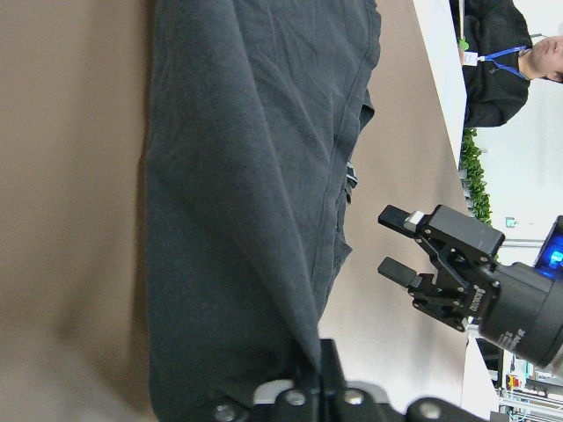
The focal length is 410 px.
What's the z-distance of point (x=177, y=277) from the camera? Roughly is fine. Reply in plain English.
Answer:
Its depth is about 18 centimetres.
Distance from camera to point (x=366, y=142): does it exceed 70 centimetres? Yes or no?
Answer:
no
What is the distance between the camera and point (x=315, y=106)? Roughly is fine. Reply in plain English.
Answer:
Its depth is about 38 centimetres.
